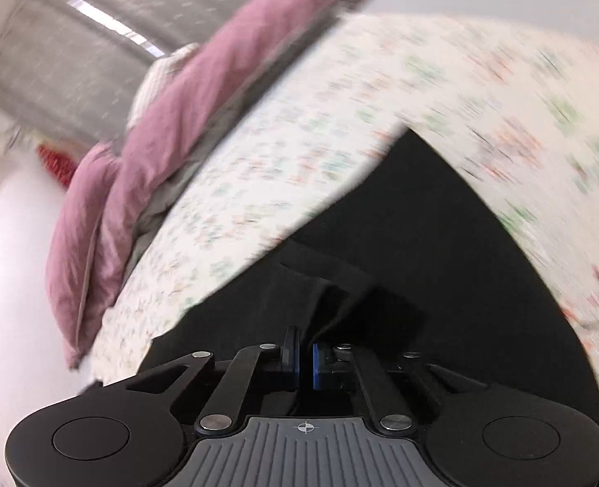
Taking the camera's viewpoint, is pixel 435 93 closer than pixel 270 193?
Yes

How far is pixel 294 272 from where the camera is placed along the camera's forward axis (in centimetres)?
16.6

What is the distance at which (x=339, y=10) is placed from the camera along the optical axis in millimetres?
497

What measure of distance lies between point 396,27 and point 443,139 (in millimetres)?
273

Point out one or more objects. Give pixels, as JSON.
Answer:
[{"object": "grey curtain", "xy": [80, 48]}]

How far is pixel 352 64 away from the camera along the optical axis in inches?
13.88

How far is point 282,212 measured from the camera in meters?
0.278

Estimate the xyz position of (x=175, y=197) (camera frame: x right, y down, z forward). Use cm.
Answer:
(-29.2, -10.9, 67.6)

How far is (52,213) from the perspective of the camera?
1.709 metres

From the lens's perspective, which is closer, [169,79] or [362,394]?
[362,394]

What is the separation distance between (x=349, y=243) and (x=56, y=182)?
264.1 cm

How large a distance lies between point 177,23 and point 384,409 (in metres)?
2.420

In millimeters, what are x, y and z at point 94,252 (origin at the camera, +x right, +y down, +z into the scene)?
(-581, 18, 732)

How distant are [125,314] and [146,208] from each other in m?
0.251

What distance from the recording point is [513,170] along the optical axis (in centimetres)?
12.6

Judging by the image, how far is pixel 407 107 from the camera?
219 mm

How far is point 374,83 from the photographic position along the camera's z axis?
281mm

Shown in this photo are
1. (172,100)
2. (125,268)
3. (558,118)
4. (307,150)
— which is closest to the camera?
(558,118)
